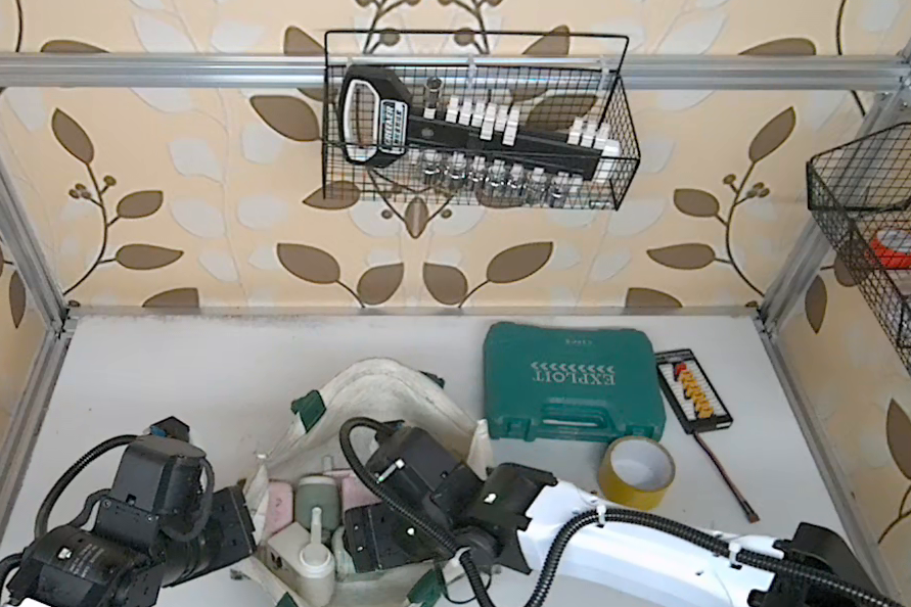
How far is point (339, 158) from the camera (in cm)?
93.4
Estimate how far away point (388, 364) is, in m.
0.847
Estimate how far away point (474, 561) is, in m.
0.604
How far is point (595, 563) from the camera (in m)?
0.541
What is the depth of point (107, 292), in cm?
123.5
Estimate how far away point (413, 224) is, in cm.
113.0
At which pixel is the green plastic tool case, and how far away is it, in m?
(544, 383), 1.067 m
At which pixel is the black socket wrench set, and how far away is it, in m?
(459, 146), 0.866 m
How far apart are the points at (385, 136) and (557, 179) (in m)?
0.206
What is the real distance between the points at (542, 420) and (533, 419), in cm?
2.2
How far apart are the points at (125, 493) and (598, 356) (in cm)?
76.0
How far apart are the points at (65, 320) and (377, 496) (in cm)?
82.0
